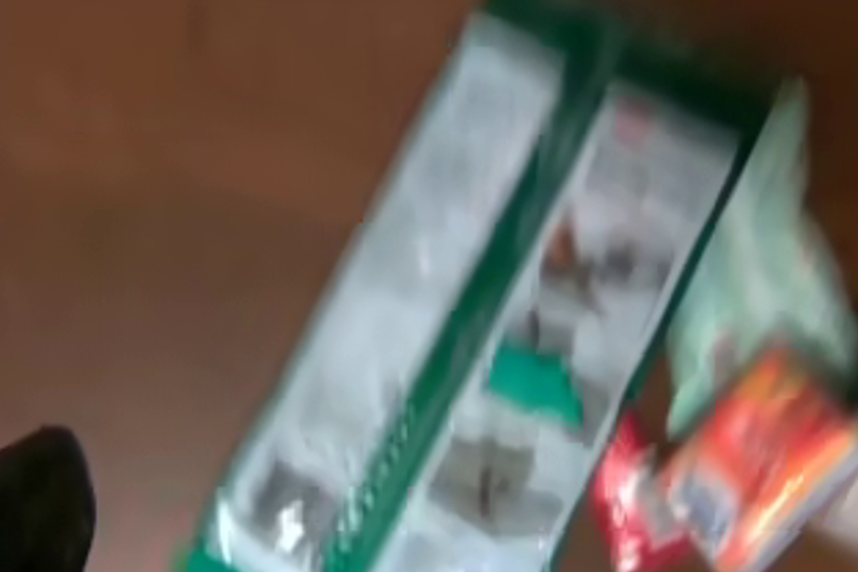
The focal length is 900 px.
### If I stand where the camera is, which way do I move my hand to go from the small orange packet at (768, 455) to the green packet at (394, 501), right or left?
left

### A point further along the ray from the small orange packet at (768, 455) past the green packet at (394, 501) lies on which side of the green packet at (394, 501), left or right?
left

